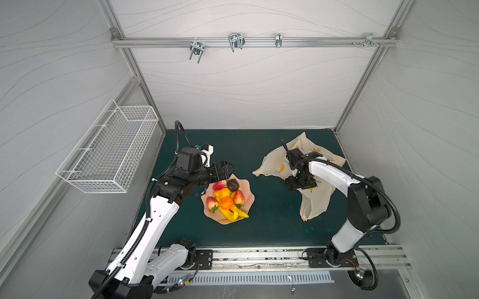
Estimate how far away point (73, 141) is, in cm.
60.9
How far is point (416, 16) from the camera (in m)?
0.719
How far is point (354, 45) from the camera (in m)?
0.799
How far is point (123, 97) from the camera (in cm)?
82.1
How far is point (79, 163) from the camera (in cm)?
58.9
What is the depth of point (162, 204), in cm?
45.8
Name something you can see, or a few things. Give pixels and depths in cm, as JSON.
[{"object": "dark brown mangosteen fruit", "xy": [233, 185], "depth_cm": 89.6}, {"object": "orange fruit", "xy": [226, 203], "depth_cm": 83.0}, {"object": "yellow mango fruit", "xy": [225, 192], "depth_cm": 87.9}, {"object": "red peach", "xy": [212, 203], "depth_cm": 83.9}, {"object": "aluminium crossbar rail", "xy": [249, 41], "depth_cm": 80.8}, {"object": "small metal bracket", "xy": [278, 41], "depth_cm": 80.1}]
